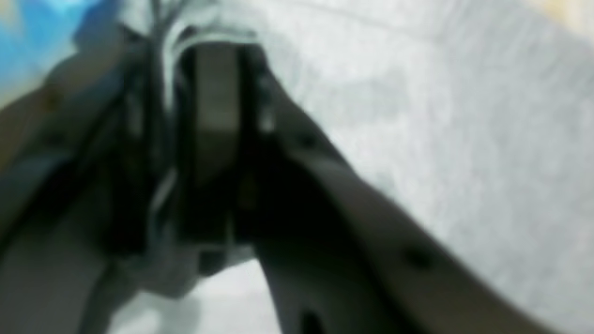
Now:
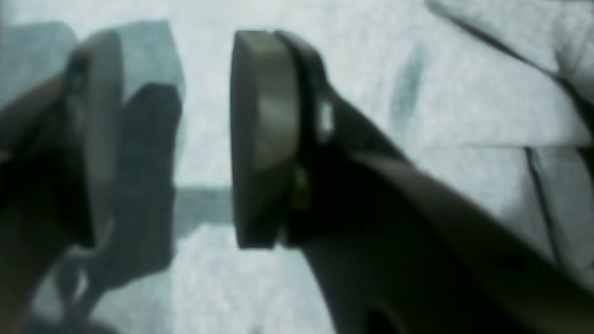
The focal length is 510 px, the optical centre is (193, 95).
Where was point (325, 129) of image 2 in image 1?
on the gripper
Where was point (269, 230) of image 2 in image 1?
on the gripper
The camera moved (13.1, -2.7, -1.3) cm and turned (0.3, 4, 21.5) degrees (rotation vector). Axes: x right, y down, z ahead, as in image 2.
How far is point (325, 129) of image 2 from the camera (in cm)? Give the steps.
Match in image 1: it moves with the camera, so can't triangulate
Estimated depth ~ 8.9 cm
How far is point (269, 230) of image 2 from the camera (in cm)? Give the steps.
Match in image 1: it moves with the camera, so can't triangulate
Estimated depth ~ 9.8 cm
